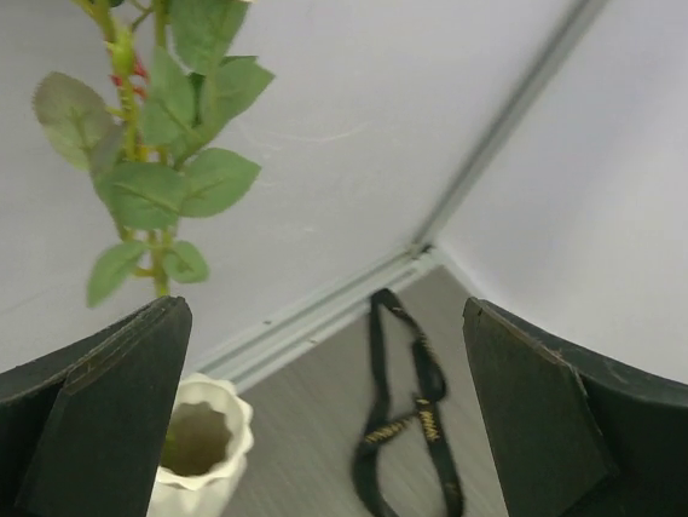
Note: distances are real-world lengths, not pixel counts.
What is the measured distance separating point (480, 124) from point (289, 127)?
335mm

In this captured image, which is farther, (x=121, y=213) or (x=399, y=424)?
(x=399, y=424)

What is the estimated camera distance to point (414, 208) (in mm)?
684

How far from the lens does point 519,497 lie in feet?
0.361

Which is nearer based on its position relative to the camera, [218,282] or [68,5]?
[68,5]

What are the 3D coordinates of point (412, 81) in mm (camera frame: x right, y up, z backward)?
(61, 158, -422)

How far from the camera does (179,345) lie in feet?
0.460

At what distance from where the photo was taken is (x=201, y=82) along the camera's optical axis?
16.5 centimetres

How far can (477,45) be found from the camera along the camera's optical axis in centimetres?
44.7

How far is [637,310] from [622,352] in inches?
2.80

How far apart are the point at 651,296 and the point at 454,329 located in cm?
25.4

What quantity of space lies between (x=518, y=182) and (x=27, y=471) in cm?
67.7

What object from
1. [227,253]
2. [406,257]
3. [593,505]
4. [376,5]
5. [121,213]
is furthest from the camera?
[406,257]

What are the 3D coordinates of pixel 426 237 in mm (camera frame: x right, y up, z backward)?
(137, 35, -799)

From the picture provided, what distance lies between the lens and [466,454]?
0.593 meters

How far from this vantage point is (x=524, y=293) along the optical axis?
0.727 m

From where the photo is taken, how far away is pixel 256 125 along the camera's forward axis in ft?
1.087
